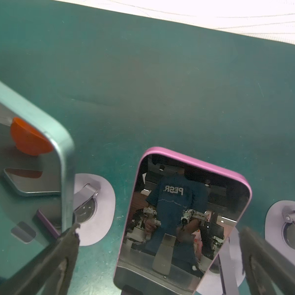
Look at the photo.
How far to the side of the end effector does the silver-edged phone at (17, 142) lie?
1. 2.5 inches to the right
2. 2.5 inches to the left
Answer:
2.
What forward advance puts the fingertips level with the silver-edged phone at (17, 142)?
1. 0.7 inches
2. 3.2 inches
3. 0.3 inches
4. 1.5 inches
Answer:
3.
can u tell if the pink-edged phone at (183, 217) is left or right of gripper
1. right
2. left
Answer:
1.
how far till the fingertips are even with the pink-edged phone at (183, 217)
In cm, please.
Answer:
1.5 centimeters
